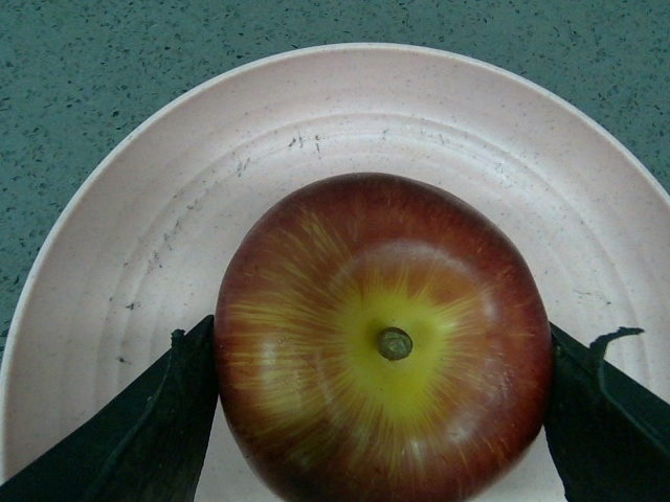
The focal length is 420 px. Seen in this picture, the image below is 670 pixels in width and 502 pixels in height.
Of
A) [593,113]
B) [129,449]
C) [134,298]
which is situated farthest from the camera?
[593,113]

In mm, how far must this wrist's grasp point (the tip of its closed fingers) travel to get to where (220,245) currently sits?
72

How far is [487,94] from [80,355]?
0.166m

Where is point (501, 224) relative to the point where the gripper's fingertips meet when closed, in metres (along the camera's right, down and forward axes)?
(0.054, -0.031, 0.059)

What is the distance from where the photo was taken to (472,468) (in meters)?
0.074

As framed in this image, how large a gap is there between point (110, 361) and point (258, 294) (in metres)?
0.083

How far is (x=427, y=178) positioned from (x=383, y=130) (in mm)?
25

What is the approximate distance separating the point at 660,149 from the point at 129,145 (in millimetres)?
218

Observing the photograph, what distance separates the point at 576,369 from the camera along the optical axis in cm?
7.8

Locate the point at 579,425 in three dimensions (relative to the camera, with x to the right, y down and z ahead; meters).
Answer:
(0.043, 0.029, 0.073)

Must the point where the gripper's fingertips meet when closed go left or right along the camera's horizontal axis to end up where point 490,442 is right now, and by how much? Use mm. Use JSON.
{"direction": "right", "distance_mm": 18}

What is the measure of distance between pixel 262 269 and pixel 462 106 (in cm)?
11.6

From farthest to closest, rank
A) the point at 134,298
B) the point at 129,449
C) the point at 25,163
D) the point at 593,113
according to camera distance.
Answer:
the point at 593,113 > the point at 25,163 > the point at 134,298 > the point at 129,449

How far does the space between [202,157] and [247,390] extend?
0.098m

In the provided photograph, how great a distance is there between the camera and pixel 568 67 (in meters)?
0.193

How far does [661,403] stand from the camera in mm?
67

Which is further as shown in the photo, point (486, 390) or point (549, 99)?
point (549, 99)

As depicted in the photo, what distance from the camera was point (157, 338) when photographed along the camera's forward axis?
0.456 ft

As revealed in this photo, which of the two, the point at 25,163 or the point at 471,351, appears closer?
the point at 471,351

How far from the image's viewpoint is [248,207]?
0.152m

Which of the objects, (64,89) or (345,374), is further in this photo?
(64,89)

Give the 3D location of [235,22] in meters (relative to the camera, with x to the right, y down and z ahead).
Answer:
(-0.045, -0.105, 0.186)

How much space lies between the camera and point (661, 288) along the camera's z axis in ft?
0.478

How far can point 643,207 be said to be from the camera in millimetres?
147

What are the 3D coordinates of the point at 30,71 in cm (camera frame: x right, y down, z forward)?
(-12.6, -7.7, 17.2)

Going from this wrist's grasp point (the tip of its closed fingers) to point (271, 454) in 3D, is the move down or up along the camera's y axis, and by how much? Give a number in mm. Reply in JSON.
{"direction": "down", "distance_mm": 17}

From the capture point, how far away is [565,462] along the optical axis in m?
0.077
